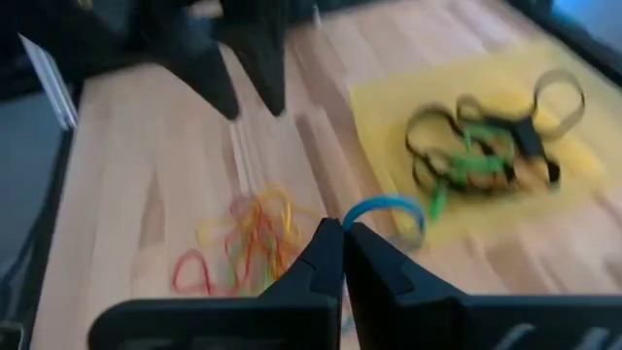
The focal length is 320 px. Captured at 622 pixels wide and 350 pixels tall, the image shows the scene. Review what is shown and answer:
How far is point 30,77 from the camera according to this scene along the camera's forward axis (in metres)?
0.54

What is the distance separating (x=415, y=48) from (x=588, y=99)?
235mm

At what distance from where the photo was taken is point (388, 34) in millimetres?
516

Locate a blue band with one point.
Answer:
(395, 210)

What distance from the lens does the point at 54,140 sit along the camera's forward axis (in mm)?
460

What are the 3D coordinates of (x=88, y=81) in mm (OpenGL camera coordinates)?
(-391, 163, -534)

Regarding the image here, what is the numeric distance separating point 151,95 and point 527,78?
552mm

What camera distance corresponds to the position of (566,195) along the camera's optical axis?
1.062ft

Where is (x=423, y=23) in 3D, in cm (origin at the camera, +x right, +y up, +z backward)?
(17.7, 25.4, -52.1)

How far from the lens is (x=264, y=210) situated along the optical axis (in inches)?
13.94

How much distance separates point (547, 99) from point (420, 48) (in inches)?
7.47

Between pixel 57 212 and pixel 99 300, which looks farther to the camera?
pixel 57 212

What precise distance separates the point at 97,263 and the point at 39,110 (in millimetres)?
336

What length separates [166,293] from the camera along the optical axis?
0.31 meters

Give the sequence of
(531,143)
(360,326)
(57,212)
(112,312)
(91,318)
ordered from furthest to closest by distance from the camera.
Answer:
(57,212)
(531,143)
(91,318)
(360,326)
(112,312)

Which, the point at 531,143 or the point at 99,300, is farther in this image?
the point at 531,143

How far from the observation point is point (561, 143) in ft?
1.18

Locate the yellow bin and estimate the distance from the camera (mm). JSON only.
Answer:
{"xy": [390, 97], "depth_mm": 434}

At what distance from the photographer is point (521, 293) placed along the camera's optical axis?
0.28 metres
